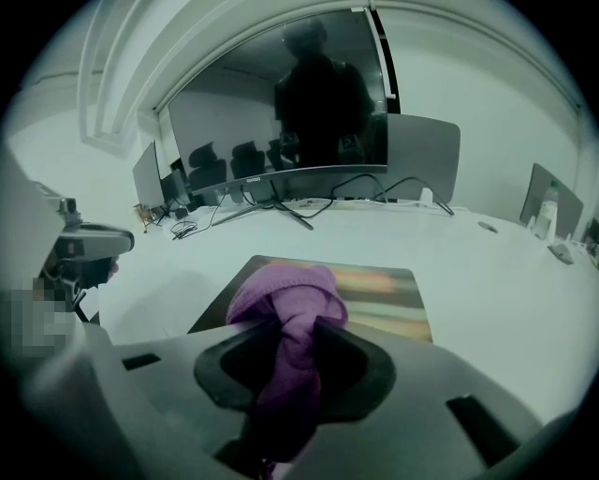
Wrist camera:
[INFO] point 426,184 depth (from camera): 12.0 in
[INFO] nearer the camera, point 342,312 or point 204,125: Point 342,312
[INFO] depth separation point 293,297 to point 223,207: 19.3 in
[INFO] point 315,323 depth estimate: 3.5 in
